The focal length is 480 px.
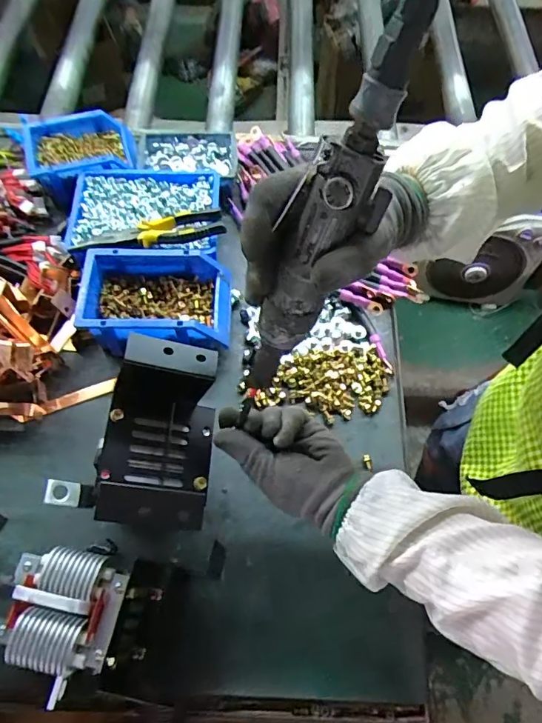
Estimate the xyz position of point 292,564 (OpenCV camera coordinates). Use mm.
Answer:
(24, 220, 526)

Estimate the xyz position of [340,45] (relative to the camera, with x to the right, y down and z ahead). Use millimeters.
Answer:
(247, -1116, 1710)

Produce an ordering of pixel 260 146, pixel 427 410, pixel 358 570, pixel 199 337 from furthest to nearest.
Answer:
1. pixel 427 410
2. pixel 260 146
3. pixel 199 337
4. pixel 358 570

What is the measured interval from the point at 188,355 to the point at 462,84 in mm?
799

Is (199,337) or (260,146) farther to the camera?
(260,146)

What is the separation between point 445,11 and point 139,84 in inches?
28.87

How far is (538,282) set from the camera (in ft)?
5.451

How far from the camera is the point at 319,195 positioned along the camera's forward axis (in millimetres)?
282

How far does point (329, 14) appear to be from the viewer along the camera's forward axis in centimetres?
159.4

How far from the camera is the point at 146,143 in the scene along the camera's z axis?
0.727 metres

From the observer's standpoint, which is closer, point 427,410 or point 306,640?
point 306,640

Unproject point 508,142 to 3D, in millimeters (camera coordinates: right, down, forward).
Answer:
(171, -158, 348)

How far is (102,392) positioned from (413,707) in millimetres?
473

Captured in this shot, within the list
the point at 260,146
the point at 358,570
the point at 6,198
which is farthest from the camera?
the point at 260,146

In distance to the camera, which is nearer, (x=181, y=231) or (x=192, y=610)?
(x=192, y=610)

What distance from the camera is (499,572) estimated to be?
12.51 inches

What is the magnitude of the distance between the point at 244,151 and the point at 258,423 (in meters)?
0.525

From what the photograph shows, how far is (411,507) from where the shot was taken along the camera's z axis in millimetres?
362

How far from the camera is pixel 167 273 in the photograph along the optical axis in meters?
0.624

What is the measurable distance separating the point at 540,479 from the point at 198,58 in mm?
2152

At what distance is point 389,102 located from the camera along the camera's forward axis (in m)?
0.253

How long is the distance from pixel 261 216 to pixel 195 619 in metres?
0.412

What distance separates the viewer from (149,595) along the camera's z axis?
492 millimetres
